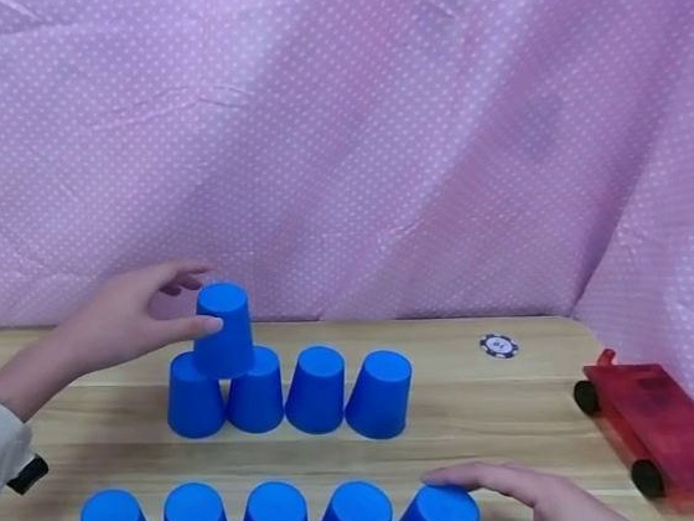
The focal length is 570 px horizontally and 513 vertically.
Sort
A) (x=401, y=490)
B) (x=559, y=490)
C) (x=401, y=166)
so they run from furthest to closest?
(x=401, y=166) > (x=401, y=490) > (x=559, y=490)

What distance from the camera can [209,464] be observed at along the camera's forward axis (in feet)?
1.72

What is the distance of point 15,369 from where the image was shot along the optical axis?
352 millimetres

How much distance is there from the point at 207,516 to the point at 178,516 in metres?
0.02

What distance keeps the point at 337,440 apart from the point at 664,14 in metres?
0.52

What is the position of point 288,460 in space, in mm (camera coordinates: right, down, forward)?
(-55, 211, 542)

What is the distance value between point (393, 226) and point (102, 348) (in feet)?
1.17

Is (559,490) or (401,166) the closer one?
(559,490)

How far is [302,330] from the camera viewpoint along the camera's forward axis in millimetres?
706

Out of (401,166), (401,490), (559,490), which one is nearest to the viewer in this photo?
(559,490)

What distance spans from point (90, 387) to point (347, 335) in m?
0.31

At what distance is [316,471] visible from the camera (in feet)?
1.77

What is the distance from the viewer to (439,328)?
736 millimetres

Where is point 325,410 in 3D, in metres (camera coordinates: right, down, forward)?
(-0.021, 0.164, 0.572)

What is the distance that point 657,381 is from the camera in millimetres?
642

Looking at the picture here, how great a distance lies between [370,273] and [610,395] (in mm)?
259

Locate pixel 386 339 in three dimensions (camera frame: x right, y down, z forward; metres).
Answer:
(0.045, 0.103, 0.701)

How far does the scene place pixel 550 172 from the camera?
0.67 meters

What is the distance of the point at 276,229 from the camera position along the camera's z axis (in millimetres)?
629

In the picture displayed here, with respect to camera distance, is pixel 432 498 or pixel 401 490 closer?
pixel 432 498

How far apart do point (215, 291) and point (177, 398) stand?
0.438 feet

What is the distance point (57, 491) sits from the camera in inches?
18.63
